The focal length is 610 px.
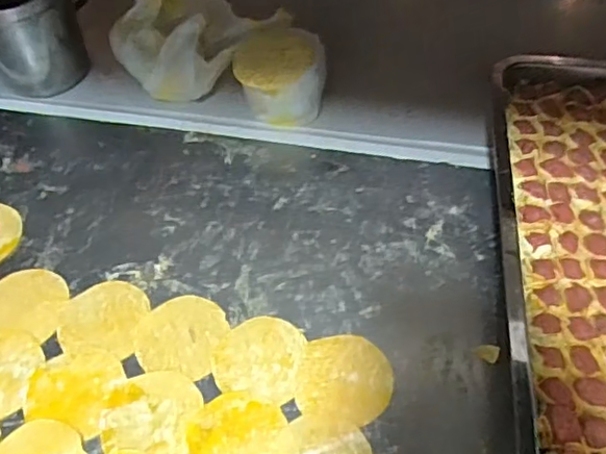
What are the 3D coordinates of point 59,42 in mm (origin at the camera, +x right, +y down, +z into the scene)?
(-282, -215, 713)

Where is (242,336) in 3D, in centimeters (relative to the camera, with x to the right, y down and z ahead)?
(-5.4, 9.8, 54.9)

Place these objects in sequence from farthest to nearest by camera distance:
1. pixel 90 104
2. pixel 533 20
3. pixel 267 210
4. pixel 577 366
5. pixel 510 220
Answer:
pixel 533 20 > pixel 90 104 > pixel 267 210 > pixel 510 220 > pixel 577 366

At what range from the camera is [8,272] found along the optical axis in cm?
59.3

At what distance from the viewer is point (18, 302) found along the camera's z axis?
57.4cm

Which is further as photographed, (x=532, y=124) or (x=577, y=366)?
(x=532, y=124)

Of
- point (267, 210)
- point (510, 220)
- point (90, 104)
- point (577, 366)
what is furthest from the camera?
point (90, 104)

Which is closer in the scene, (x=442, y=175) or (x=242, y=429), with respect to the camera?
(x=242, y=429)

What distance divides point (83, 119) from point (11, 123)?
0.082 m

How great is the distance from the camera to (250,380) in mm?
526

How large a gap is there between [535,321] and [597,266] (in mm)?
83

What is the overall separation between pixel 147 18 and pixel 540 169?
1.533 feet

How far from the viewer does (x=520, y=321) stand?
1.632ft

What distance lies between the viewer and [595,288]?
52.6 centimetres

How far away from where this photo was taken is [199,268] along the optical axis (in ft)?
1.937

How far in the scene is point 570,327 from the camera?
50.5 centimetres

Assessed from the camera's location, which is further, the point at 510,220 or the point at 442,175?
the point at 442,175

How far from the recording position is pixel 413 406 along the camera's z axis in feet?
1.673

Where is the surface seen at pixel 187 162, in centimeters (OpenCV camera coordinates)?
(-12.5, -7.0, 66.8)

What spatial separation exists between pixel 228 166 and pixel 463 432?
35.6 cm

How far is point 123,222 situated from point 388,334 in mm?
290

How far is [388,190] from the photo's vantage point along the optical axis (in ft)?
2.101

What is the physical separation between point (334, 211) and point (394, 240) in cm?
6.7
